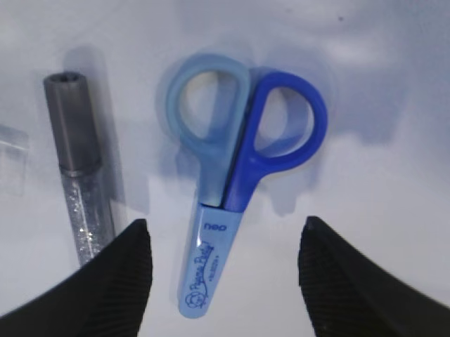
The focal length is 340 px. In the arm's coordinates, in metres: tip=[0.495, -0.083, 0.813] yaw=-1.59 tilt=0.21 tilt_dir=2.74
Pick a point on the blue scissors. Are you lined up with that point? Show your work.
Blue scissors: at (232, 190)
Where the gripper would land: (224, 208)
Error right in the picture ≈ 0.002 m
Error up in the picture ≈ 0.008 m
Picture right, in the arm's axes = (cos(yaw), sin(yaw)) = (cos(-1.59), sin(-1.59)) = (-0.019, -1.000)
Picture up, in the arm's axes = (-sin(yaw), cos(yaw)) = (1.000, -0.019)
Move = error right × picture right + error up × picture up = 0.002 × (-0.019, -1.000) + 0.008 × (1.000, -0.019) = (0.008, -0.002) m
Goal = tip + move = (0.495, -0.083) + (0.008, -0.002) = (0.503, -0.085) m
Distance to move = √(0.008² + (-0.002)²) = 0.008 m
Lined up (within 0.02 m)? 0.008 < 0.02, so yes
